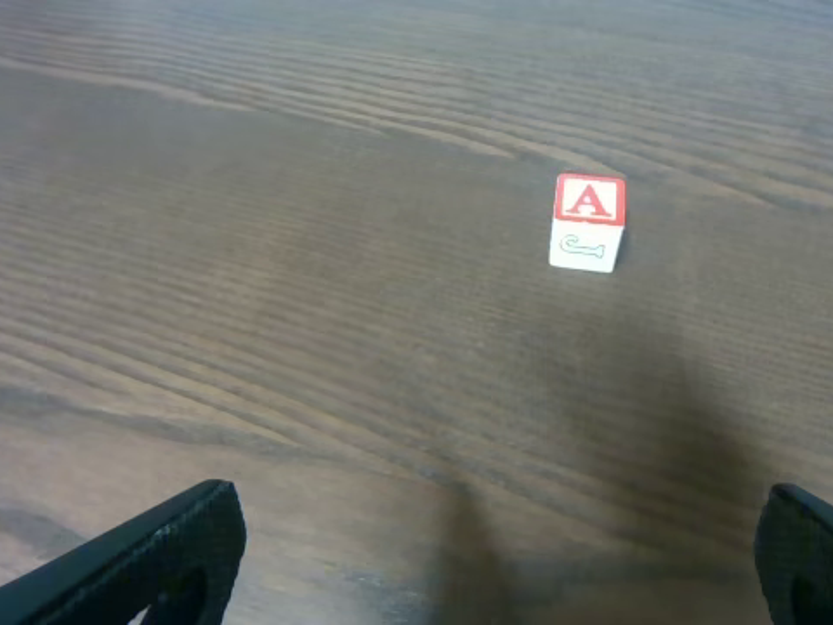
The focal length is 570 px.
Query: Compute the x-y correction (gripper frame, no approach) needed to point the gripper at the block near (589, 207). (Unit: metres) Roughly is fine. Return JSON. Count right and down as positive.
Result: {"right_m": 0.04, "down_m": -0.01}
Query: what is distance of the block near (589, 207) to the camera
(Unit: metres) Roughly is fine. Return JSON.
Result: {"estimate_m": 0.24}
